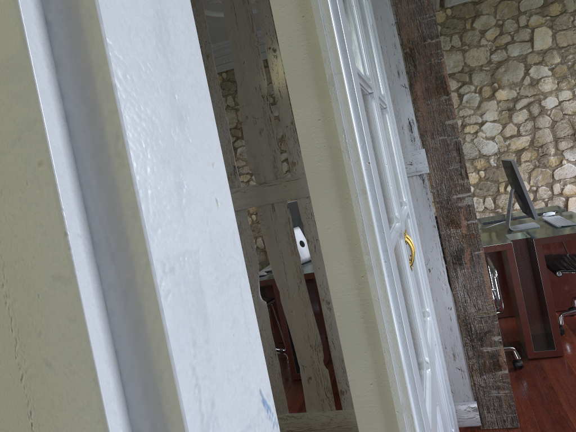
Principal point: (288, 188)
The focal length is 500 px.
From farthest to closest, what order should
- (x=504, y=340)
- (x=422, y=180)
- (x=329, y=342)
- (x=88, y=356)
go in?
(x=504, y=340), (x=329, y=342), (x=422, y=180), (x=88, y=356)

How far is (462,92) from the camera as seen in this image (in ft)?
16.5

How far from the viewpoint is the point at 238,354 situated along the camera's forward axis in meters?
0.26

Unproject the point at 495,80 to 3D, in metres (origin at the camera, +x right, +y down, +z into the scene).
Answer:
(2.06, -1.07, 4.94)

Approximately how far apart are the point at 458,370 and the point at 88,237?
2568 mm

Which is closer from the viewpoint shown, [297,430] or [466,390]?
[466,390]

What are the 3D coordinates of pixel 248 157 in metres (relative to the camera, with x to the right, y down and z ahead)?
(-0.21, -0.17, 2.66)

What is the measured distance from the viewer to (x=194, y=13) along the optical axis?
2697 mm

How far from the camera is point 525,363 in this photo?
119 inches

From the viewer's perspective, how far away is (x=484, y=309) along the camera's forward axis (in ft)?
7.81

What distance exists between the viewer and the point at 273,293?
438cm

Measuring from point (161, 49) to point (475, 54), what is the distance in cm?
527

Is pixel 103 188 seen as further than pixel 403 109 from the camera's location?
No

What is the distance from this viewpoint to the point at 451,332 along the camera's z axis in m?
2.44

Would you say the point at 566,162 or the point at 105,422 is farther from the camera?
the point at 566,162

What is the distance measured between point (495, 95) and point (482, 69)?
11.5 inches

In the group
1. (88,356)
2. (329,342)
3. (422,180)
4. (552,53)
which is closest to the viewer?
(88,356)

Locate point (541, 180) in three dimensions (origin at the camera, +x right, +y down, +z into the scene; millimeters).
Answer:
(2488, -77, 4891)

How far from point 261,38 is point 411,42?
332 cm

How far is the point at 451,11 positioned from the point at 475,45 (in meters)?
0.42

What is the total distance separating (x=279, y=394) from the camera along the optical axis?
2.71 metres

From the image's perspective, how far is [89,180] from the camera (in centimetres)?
21

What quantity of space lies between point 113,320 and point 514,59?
5.38 meters
